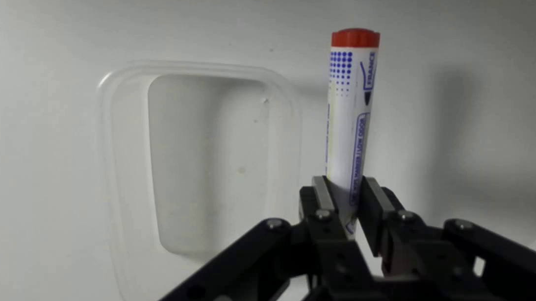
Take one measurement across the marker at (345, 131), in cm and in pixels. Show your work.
Physical span ≈ 1.7 cm
Edges: (327, 130), (366, 134)
Span in pixels = √((366 - 327)² + (134 - 130)²) = 39 px
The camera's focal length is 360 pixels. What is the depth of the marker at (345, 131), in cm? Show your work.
Depth = focal length × physical span / span in pixels = 360 × 1.7 / 39 = 15.7 cm
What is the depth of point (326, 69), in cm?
24.6
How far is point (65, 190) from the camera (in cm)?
25.2
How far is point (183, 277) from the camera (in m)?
0.29
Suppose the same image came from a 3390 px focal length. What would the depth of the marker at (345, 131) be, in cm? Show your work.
Depth = focal length × physical span / span in pixels = 3390 × 1.7 / 39 = 147.8 cm
